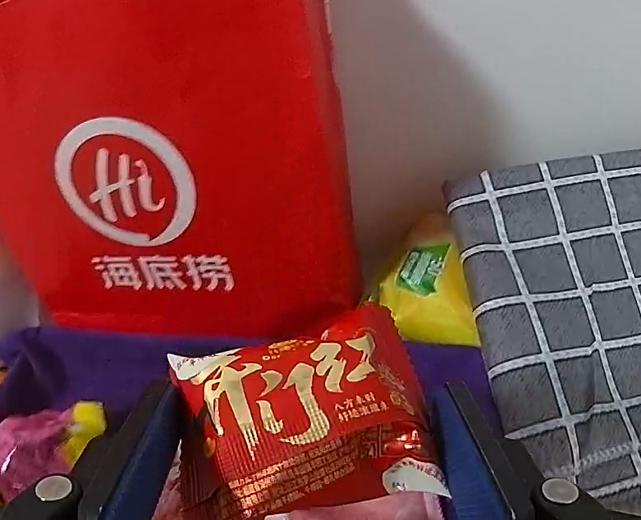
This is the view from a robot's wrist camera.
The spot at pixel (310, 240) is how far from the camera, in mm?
279 mm
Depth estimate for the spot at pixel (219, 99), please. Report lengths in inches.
8.9 in
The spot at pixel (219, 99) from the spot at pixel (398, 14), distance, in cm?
14.9 cm
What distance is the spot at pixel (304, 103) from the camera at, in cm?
22.8 cm
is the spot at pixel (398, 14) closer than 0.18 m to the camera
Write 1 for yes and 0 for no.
0
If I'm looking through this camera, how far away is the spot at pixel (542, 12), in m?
0.287 m
